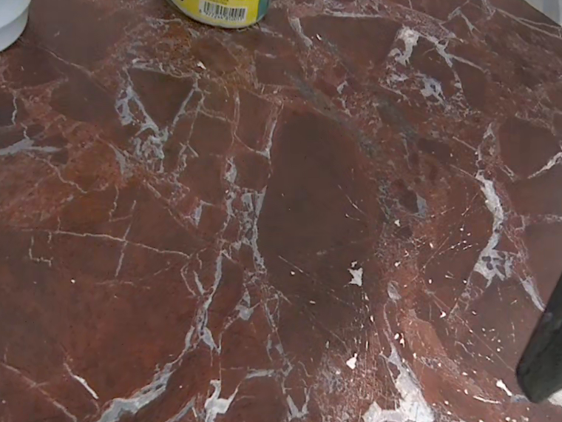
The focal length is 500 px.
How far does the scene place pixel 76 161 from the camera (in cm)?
27.5

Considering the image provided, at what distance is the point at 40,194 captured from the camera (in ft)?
0.85

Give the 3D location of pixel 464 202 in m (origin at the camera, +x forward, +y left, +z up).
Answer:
(0.340, -0.125, 0.004)

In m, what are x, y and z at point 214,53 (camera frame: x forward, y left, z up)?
(0.356, 0.043, 0.094)

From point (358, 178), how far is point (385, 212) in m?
0.03

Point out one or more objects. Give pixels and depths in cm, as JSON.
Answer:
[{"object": "marble tabletop", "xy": [57, 203], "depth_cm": 25.7}]

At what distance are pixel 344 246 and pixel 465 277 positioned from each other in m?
0.08

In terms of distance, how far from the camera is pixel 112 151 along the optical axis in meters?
0.28

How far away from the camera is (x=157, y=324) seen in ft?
0.76

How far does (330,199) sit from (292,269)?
0.185 ft

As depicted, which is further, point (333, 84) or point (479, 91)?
point (479, 91)

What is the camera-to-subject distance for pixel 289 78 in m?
0.36

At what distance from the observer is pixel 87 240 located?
0.819ft

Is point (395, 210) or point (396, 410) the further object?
point (395, 210)

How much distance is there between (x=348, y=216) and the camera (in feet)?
1.00

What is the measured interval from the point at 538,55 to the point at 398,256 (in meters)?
0.30

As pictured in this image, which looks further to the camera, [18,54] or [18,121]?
[18,54]

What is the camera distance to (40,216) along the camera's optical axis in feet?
0.82
